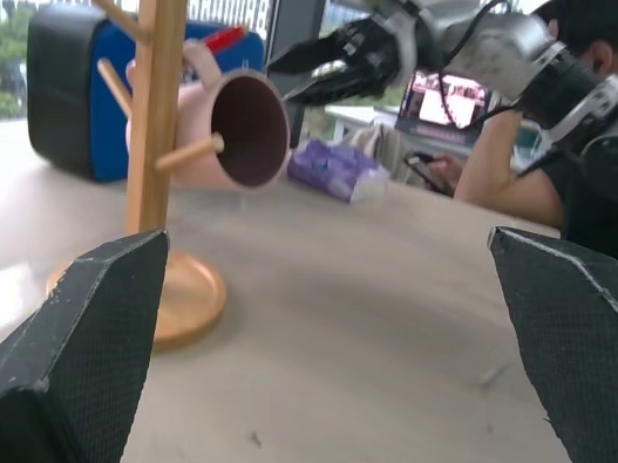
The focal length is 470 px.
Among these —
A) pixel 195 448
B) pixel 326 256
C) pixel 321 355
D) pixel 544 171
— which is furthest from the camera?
pixel 544 171

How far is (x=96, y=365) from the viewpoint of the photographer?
67 mm

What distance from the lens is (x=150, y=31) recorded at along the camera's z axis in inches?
9.66

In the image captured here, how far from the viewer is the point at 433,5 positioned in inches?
16.11

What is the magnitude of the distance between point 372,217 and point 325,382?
12.99 inches

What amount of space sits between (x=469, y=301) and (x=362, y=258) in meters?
0.108

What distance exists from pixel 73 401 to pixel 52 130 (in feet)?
1.693

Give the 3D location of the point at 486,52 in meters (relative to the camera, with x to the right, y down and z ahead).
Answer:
(0.150, -0.153, 0.393)

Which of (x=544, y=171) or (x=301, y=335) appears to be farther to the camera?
(x=544, y=171)

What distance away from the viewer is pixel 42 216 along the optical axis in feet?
1.354

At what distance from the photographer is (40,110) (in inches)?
19.21

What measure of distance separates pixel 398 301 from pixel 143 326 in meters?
0.344

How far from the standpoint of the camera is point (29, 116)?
0.500 meters

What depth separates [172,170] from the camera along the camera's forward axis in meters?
0.276

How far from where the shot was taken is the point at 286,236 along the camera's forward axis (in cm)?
48.4

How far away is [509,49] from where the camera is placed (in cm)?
38.8

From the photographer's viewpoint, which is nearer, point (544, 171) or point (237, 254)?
point (237, 254)

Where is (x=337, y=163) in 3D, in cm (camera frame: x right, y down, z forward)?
(3.7, -9.0, 61.4)

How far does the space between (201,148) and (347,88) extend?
0.196 m

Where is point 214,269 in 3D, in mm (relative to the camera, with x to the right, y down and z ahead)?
(-76, 30, 372)

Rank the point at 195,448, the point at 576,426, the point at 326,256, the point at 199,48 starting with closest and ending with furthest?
the point at 576,426 < the point at 195,448 < the point at 199,48 < the point at 326,256

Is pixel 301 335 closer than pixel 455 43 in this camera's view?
Yes
